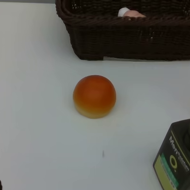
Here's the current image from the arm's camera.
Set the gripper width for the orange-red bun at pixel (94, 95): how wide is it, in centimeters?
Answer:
6.5
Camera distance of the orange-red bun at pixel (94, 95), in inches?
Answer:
16.6
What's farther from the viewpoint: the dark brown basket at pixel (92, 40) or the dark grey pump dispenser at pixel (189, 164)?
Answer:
dark brown basket
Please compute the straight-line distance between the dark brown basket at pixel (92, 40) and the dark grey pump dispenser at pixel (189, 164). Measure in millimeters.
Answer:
263
